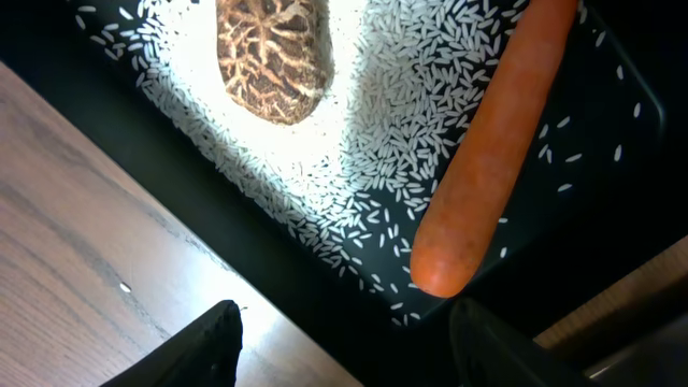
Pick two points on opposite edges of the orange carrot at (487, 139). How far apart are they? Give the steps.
Real size ≈ 2.5 cm
Edge pixels: (466, 131), (525, 156)
Size in the image = √((525 − 466)² + (156 − 131)²) = 64 px
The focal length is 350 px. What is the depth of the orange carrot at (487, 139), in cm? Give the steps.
Depth = focal length × real size / size in the image = 350 × 2.5 / 64 = 13.7 cm
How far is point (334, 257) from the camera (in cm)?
18.0
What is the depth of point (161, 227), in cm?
18.1
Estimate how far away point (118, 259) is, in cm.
18.7
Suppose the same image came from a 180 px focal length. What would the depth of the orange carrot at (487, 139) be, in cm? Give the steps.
Depth = focal length × real size / size in the image = 180 × 2.5 / 64 = 7.0 cm
